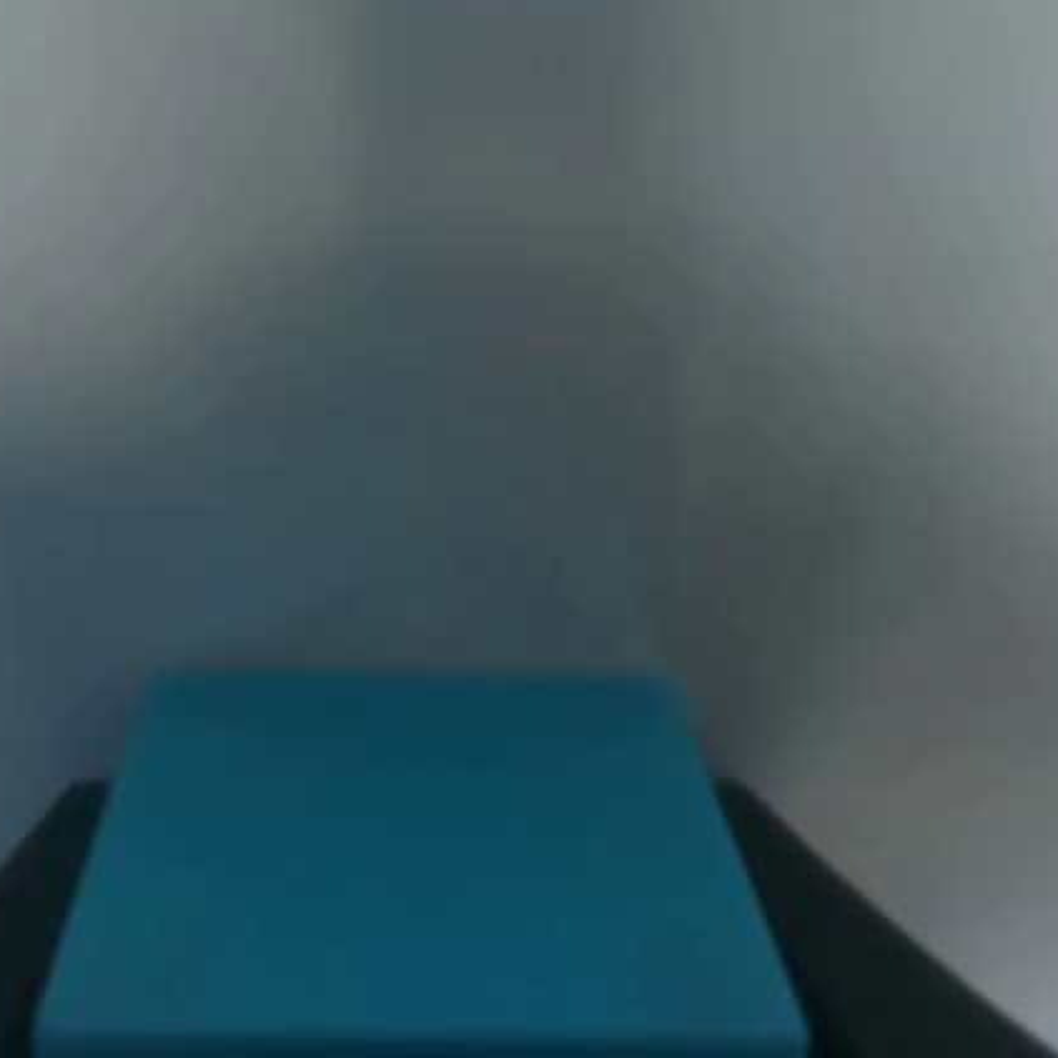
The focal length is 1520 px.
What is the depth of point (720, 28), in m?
0.101
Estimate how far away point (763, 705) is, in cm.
11.9
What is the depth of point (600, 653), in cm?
11.8
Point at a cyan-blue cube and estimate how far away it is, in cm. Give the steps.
Pixel: (347, 863)
Opposite edges: (89, 864), (740, 864)
Size in pixels = 740 − 89 = 651 px
True size ≈ 4.2 cm
Distance from the camera = focal length × true size ÷ size in pixels = 1520 × 4.2 ÷ 651 = 9.8 cm
